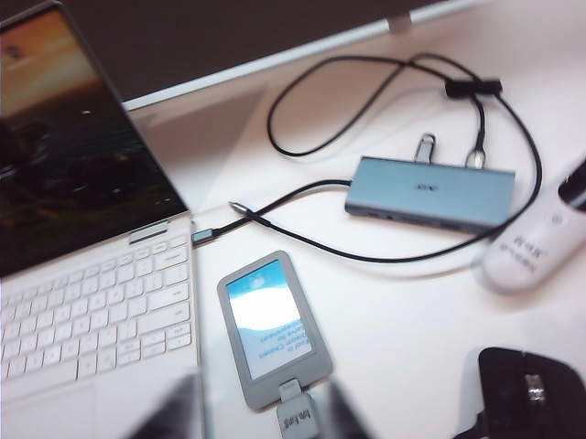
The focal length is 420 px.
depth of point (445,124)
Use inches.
I'd estimate 14.5 in.
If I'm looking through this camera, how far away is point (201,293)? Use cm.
Approximately 35.9 cm.
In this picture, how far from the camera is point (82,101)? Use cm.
Maybe 33.7 cm.
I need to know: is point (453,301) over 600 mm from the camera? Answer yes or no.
no
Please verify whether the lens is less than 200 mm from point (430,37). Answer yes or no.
no
